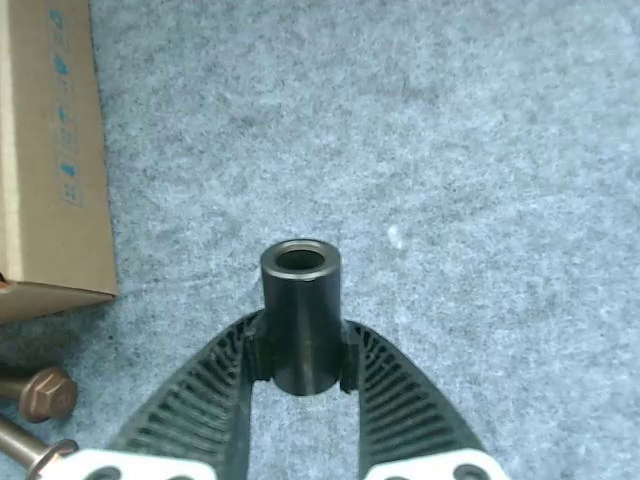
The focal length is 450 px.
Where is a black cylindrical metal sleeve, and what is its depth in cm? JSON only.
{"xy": [305, 324], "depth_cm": 10.5}
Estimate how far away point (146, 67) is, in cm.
20.3
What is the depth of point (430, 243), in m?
0.17
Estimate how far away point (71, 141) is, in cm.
17.3
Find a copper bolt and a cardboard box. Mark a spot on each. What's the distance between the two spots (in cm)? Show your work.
Copper bolt: pixel (45, 395), depth ≈ 16.3 cm
Cardboard box: pixel (56, 244), depth ≈ 15.4 cm
Difference in the image plane ≈ 5.6 cm
Depth difference = 16.3 − 15.4 = 0.9 cm
Straight-line distance = √(difference in the image plane² + depth difference²) = √(5.6² + 0.9²) = 5.7 cm
